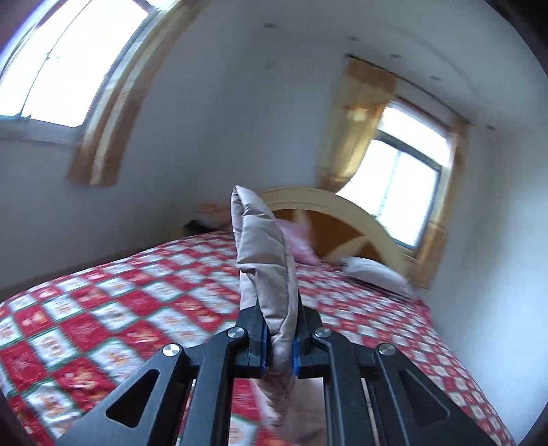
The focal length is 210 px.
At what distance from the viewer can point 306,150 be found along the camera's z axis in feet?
5.36

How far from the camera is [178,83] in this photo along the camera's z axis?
1129 mm

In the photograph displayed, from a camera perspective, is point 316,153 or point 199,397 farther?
point 316,153

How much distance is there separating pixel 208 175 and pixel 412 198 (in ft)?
6.12

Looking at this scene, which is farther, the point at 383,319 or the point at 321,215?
the point at 321,215

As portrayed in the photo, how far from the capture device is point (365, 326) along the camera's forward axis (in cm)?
77.6

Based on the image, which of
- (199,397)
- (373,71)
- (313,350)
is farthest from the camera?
(373,71)

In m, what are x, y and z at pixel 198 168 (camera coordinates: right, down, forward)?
(-0.709, -0.622, 1.789)

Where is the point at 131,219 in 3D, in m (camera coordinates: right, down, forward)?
(-1.077, -0.128, 1.319)

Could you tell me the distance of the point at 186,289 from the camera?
0.58 metres

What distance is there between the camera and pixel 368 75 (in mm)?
1359

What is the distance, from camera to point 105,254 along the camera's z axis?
3.750ft

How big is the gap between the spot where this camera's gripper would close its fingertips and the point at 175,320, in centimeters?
41.7

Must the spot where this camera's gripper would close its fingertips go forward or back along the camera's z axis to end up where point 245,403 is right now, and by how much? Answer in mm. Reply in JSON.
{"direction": "forward", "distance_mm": 161}

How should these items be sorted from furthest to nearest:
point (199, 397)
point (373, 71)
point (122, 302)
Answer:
point (373, 71)
point (122, 302)
point (199, 397)

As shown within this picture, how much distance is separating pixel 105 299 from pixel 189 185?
1.60 meters

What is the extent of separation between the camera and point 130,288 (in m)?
0.46

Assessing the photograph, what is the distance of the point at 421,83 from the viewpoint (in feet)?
4.17

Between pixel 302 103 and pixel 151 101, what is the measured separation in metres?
1.22

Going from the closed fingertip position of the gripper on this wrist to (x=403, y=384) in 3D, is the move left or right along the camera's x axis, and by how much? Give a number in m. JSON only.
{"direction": "right", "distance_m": 0.043}

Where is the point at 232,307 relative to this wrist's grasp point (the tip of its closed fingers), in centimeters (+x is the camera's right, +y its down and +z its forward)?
(-12.6, 17.6, 46.8)

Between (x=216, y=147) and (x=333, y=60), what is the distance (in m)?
1.41

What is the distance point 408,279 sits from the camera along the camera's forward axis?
5.050 feet

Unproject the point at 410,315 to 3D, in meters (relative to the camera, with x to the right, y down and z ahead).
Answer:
(0.863, 0.504, 1.082)

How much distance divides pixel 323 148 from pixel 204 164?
1055mm

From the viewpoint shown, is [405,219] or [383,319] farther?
[405,219]

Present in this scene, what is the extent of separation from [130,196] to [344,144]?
1.69 meters
